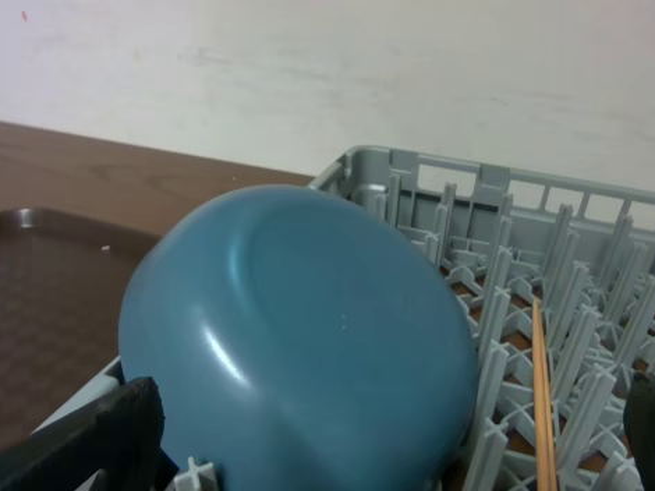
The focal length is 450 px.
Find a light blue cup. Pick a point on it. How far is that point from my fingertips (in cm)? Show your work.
Where the fingertips would meet: at (394, 414), depth ~ 9.5 cm
Light blue cup: at (293, 328), depth ~ 19.4 cm
Forward = object depth - fingertip depth = 19.4 - 9.5 = 9.9 cm
Right of the fingertips ~ -4.4 cm
Down from the fingertips ~ -0.1 cm
Straight-line distance = sqrt(forward**2 + right**2 + down**2) = sqrt(9.9**2 + (-4.4)**2 + (-0.1)**2) = 10.8 cm
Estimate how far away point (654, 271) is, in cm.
46.3
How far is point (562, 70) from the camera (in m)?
0.519
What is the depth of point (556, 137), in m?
0.555
